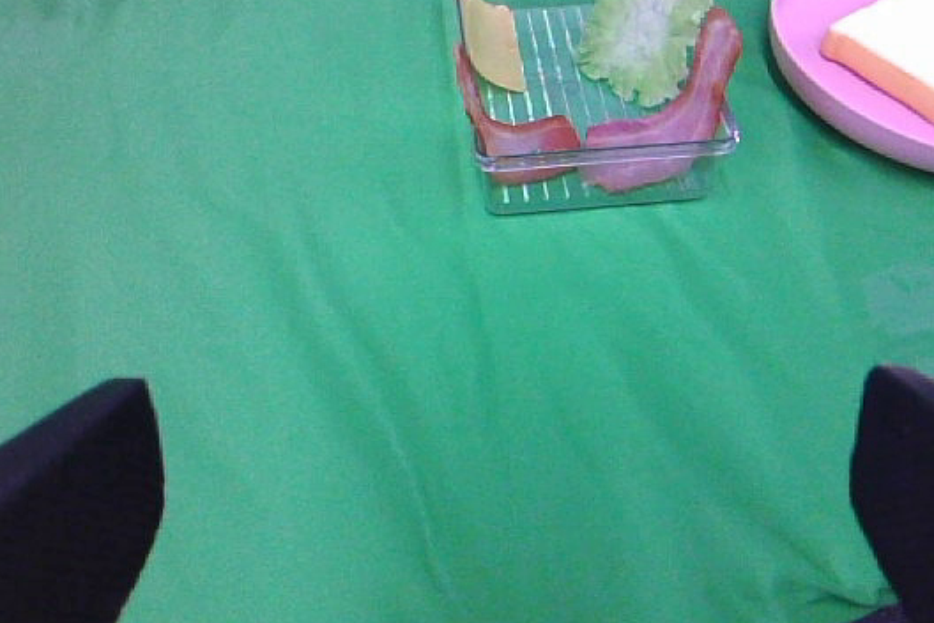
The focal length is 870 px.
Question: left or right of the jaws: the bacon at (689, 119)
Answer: Confirmed: right.

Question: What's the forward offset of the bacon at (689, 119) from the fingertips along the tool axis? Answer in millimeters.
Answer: Approximately 355 mm.

